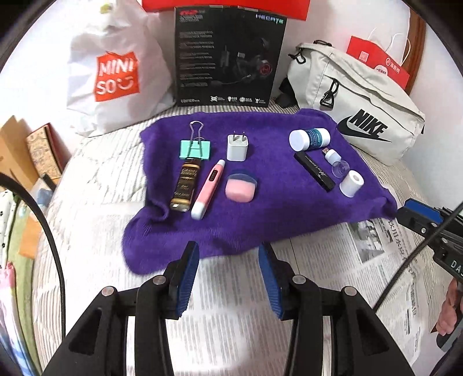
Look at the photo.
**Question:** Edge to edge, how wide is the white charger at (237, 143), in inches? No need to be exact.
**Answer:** 1

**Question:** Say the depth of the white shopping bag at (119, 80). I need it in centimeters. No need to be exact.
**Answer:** 20

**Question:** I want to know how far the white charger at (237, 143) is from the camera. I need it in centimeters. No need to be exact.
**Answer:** 23

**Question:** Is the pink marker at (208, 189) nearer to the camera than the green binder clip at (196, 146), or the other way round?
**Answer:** pink marker

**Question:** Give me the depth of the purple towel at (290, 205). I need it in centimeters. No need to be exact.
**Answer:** 21

